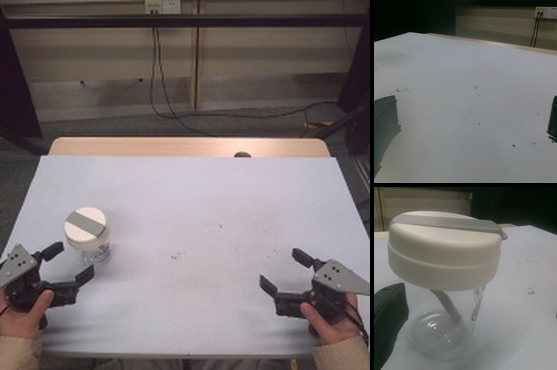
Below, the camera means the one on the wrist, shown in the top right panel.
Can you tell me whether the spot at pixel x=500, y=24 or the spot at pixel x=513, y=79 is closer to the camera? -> the spot at pixel x=513, y=79
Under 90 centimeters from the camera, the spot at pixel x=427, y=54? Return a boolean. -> true
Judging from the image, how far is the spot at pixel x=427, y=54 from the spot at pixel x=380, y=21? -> 59.7 centimeters
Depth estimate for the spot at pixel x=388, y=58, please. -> 41.1 centimeters
